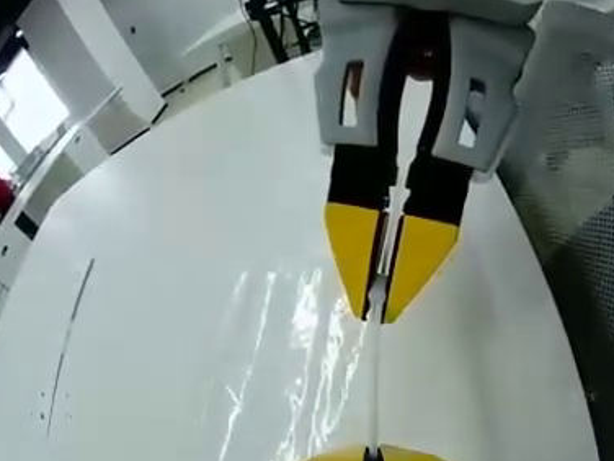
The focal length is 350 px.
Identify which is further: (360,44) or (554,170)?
(554,170)

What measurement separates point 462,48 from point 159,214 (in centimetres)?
47.0

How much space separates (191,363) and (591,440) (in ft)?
1.031

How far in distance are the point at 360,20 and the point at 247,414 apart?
255 mm

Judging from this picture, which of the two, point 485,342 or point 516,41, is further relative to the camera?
point 485,342

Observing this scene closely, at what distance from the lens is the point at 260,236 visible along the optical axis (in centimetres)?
35.0

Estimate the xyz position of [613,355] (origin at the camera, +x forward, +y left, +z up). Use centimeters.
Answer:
(15.4, -20.5, -7.8)

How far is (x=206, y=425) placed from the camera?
237 millimetres

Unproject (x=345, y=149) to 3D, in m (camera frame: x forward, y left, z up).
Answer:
(0.145, -0.015, 0.035)

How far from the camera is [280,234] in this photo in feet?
1.113

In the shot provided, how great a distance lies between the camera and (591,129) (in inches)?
7.00

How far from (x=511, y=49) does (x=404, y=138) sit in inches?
9.93

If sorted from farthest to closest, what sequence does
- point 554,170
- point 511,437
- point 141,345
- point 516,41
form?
point 141,345, point 554,170, point 511,437, point 516,41

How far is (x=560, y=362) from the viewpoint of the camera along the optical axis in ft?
0.520

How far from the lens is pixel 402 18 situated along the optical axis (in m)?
0.124

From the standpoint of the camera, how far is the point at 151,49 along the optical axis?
13.322 ft

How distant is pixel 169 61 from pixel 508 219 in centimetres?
515.9

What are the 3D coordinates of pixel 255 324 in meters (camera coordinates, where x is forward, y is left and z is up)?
(0.281, 0.044, -0.077)

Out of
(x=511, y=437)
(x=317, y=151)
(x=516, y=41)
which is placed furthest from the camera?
(x=317, y=151)

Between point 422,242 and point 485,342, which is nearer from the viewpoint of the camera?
point 422,242

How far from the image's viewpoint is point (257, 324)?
0.280 m

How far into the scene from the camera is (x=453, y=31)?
117 mm

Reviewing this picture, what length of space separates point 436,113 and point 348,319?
0.164 meters
